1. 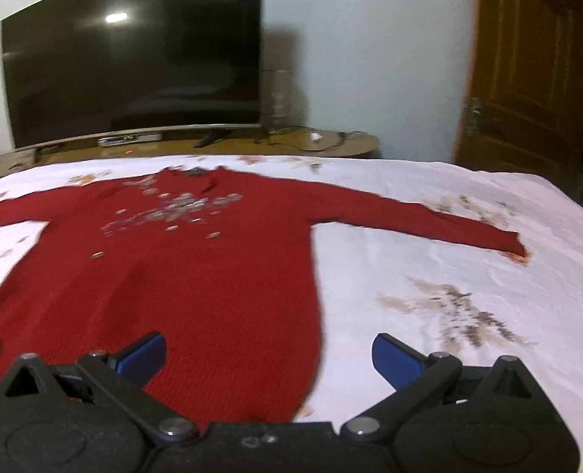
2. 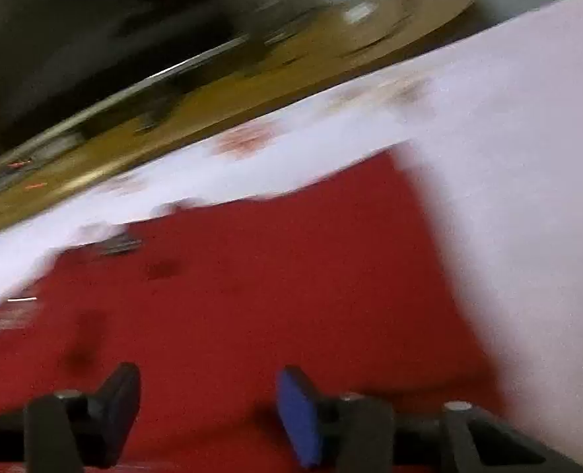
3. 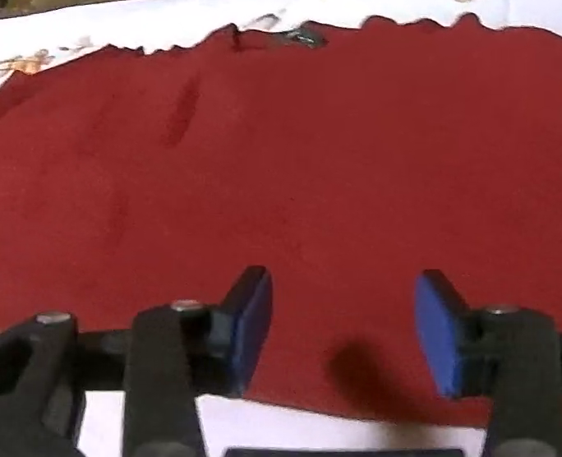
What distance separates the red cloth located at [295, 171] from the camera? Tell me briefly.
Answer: Roughly 11.2 inches.
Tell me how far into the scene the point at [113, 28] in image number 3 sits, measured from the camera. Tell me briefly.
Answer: Depth: 20.5 inches.
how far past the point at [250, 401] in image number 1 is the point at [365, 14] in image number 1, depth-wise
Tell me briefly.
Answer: About 35.4 inches.
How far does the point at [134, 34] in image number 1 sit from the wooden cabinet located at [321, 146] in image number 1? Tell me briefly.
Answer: Just about 32.2 inches.
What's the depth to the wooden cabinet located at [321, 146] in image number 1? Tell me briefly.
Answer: Roughly 44.3 inches.
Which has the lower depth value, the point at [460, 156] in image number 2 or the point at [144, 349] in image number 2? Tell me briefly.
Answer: The nearer one is the point at [144, 349] in image number 2.
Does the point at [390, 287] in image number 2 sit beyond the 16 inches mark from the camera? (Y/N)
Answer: N.
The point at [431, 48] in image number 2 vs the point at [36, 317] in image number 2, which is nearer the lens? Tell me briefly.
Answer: The point at [36, 317] in image number 2, by the look of it.
